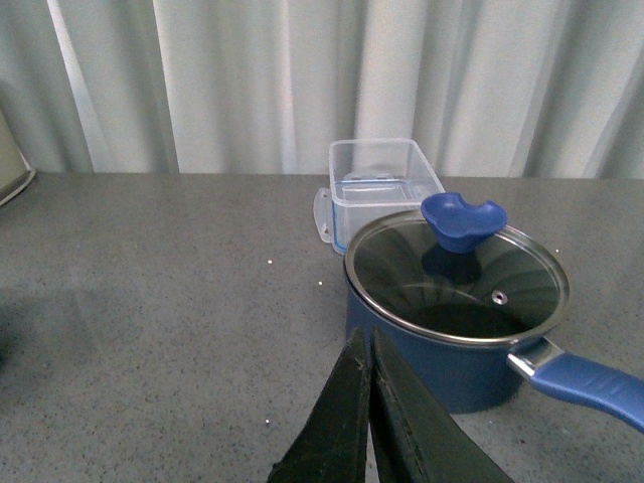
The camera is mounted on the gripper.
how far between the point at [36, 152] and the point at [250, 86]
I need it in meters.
0.394
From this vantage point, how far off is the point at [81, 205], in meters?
0.605
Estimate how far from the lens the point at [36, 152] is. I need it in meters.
0.687
